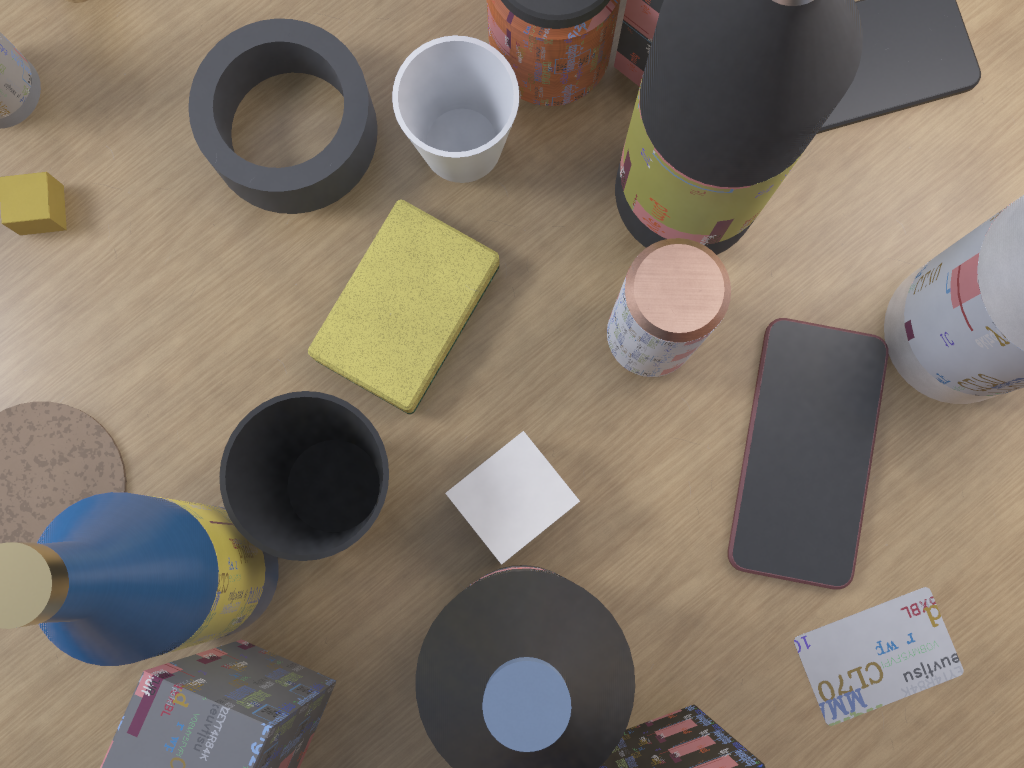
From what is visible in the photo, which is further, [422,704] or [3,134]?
[3,134]

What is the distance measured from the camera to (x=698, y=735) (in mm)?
631

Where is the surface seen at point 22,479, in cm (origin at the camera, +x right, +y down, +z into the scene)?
(-28.9, 5.6, 74.2)

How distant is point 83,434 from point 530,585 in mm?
364

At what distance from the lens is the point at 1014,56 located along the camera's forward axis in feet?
2.554

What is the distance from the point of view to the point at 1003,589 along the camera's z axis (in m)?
0.736

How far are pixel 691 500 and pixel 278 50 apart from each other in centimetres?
36.1

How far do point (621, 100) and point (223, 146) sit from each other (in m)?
0.242

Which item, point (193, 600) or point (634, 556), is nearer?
point (193, 600)

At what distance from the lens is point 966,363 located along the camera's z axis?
2.166 ft

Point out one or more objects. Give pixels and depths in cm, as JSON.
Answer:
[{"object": "sponge", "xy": [405, 306], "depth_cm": 73.3}, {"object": "cup", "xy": [456, 105], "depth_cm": 76.7}]

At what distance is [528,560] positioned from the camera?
739 mm

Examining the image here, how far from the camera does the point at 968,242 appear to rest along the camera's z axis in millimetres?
633

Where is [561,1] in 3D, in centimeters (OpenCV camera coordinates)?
(2.6, -19.8, 65.1)

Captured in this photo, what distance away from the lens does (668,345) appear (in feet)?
2.084

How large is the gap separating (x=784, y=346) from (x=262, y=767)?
1.257ft

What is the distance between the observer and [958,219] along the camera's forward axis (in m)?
0.765

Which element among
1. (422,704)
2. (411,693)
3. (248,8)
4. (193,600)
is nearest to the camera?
(422,704)
